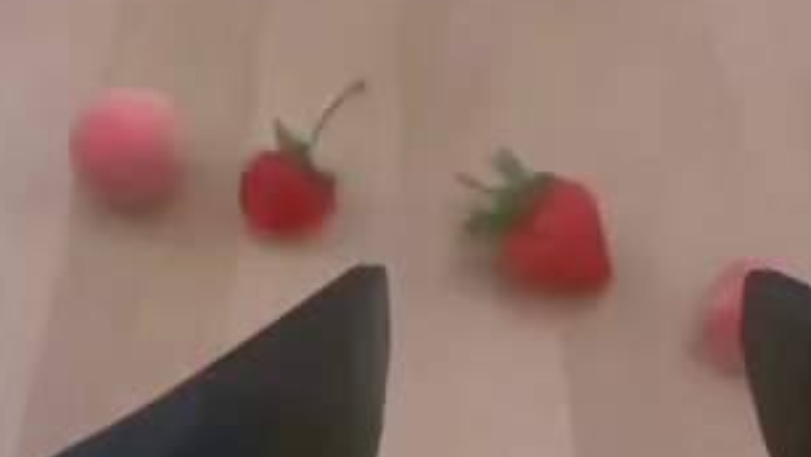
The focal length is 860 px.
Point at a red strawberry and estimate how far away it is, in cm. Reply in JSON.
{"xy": [534, 212], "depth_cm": 24.3}
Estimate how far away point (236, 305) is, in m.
0.241
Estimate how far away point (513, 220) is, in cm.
24.7
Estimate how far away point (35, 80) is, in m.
0.269
